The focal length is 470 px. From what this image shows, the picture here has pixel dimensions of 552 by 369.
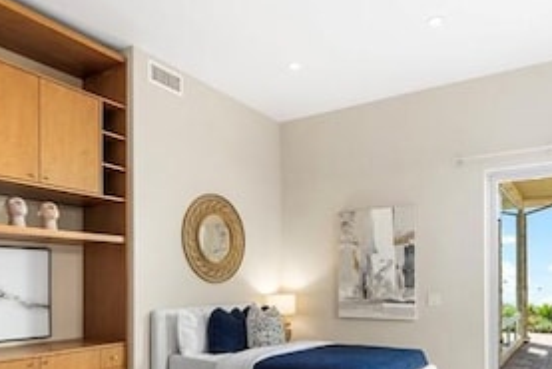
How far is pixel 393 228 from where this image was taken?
4.82m

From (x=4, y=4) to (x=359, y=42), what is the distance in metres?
2.51

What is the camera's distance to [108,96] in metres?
4.38

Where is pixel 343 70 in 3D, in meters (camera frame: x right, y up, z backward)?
(0.65, 0.98, -4.60)

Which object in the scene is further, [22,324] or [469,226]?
[469,226]

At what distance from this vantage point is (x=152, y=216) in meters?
4.19

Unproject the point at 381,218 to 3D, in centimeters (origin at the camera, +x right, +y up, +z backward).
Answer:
(113, -40, -491)

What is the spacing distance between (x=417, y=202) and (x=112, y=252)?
2935 millimetres

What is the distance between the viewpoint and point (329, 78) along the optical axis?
15.7ft

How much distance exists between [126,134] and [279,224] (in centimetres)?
216

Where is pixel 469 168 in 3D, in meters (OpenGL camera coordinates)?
(1.87, 0.11, -4.52)

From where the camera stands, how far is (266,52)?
4323 millimetres

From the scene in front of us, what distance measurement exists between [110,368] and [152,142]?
76.2 inches

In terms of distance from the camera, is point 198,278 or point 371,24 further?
point 198,278

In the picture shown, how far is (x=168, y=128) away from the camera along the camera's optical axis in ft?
14.8

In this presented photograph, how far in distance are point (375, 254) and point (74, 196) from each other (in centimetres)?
288

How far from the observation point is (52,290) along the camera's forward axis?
401 centimetres

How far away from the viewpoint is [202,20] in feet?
12.7

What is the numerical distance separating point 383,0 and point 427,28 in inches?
21.0

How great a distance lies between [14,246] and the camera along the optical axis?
3.81 metres
